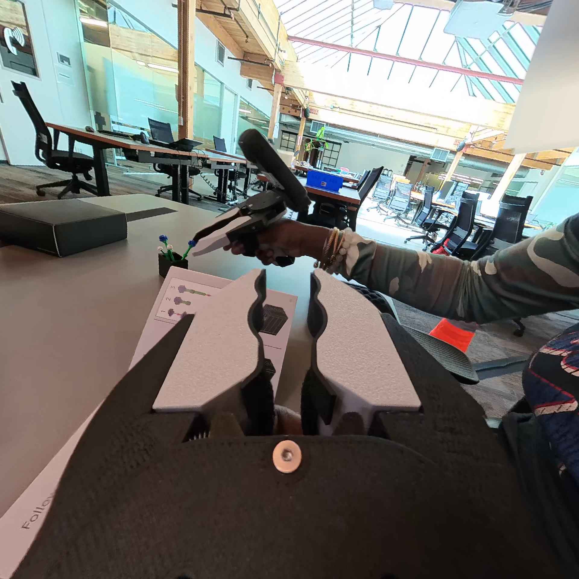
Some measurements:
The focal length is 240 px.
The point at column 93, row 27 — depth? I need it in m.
3.907 m.
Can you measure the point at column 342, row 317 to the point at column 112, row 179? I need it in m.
5.331 m.
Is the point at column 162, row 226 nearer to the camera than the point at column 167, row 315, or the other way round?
The point at column 167, row 315.
